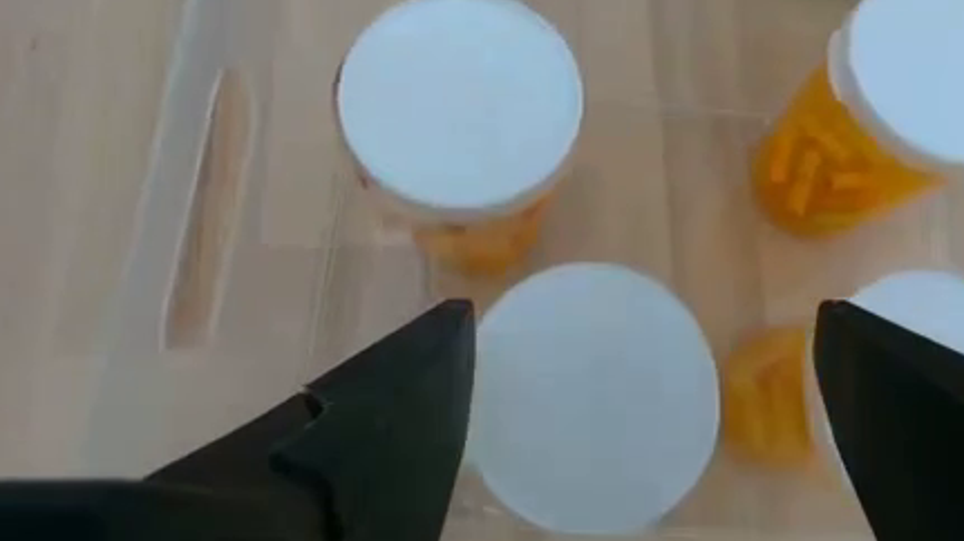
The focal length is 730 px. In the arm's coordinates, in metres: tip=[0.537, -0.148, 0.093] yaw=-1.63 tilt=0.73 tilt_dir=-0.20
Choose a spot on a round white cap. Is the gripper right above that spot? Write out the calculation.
Round white cap: pixel (936, 54)
Where the gripper would land: (636, 351)
Gap right in the picture ~ 0.065 m
Gap up in the picture ~ 0.062 m
Picture right, in the arm's axes = (cos(yaw), sin(yaw)) = (cos(-1.63), sin(-1.63)) = (-0.059, -0.998)
Picture up, in the arm's axes = (-sin(yaw), cos(yaw)) = (0.998, -0.059)
Move = gap right * picture right + gap up * picture up = 0.065 * (-0.059, -0.998) + 0.062 * (0.998, -0.059) = (0.058, -0.069) m
New position = tip + move = (0.537, -0.148) + (0.058, -0.069) = (0.595, -0.217) m
Length of the move = sqrt(0.058**2 + (-0.069)**2) = 0.090 m
Lined up (within 0.02 m)? 0.090 >= 0.02, so no
